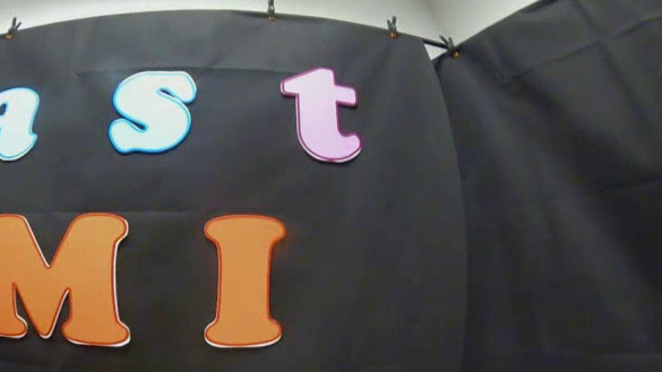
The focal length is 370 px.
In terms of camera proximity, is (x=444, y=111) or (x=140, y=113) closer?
(x=140, y=113)

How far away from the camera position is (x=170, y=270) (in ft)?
2.02

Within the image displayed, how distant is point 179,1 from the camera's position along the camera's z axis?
97.3cm

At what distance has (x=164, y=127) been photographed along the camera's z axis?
2.267 feet

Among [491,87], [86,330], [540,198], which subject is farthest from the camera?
[491,87]

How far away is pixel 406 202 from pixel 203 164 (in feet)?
1.50

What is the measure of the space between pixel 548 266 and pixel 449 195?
31.3 cm

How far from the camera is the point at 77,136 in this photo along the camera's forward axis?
62.1 centimetres

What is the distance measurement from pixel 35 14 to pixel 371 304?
138.0cm

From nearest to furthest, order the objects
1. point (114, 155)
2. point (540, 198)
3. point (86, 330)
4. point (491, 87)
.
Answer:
point (86, 330) < point (114, 155) < point (540, 198) < point (491, 87)

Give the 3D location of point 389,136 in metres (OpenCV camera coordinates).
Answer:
(0.145, -0.139, 0.867)

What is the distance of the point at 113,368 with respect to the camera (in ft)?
1.71

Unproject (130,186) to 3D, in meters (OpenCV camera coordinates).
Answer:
(-0.387, -0.013, 0.633)

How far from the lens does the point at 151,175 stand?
65.3 cm

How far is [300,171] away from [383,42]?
1.806ft

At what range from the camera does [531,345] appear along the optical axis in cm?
66.1

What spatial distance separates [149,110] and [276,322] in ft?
1.88

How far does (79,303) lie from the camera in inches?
21.06

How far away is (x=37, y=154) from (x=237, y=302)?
562mm

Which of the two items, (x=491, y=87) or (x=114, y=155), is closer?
(x=114, y=155)

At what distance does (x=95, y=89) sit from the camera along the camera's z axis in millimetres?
663

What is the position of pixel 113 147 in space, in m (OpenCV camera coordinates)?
(-0.432, -0.109, 0.643)

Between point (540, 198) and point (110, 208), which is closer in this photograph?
point (110, 208)
